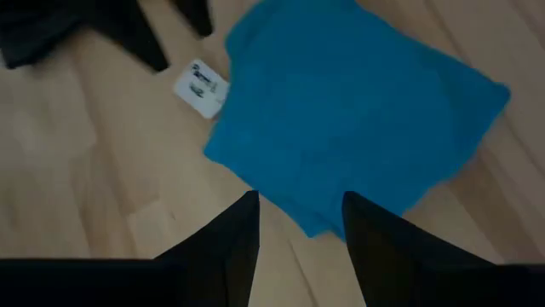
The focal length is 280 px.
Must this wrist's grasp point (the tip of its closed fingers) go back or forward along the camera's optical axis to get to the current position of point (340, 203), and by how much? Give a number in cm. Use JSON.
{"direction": "forward", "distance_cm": 6.0}

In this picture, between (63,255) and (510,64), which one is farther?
(63,255)

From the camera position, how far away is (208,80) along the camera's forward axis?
23.3 cm

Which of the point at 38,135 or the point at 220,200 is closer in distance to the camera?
the point at 220,200

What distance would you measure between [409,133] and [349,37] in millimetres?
70

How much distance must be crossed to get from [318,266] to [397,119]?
4.48 inches

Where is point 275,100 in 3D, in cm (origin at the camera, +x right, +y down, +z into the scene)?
(0.2, -3.6, 18.3)

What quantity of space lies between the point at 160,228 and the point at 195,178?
0.054 meters

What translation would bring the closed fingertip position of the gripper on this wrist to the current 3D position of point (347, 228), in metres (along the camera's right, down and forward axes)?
(0.016, 0.008, -0.011)

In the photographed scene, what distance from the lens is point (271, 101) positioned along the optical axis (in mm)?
184

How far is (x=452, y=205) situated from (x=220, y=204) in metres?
0.164

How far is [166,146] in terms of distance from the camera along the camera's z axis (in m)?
0.241

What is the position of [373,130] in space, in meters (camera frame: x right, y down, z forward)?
(0.060, -0.014, 0.164)

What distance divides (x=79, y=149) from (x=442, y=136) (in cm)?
30.9

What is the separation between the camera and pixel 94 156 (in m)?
0.264

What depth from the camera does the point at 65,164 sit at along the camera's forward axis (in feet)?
0.900

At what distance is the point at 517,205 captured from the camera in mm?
166

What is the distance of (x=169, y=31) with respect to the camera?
25.0 cm

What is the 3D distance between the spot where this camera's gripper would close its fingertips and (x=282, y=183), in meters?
0.071

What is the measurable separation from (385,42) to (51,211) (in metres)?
0.334

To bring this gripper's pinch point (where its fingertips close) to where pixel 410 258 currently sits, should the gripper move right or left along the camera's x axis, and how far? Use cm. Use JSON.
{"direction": "right", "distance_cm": 2.0}

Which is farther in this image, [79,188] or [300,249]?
[79,188]

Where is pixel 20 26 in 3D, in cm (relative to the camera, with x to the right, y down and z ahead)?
(-25.5, -12.9, 27.6)

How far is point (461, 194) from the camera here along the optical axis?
0.175 meters

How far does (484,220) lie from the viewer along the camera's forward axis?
170mm
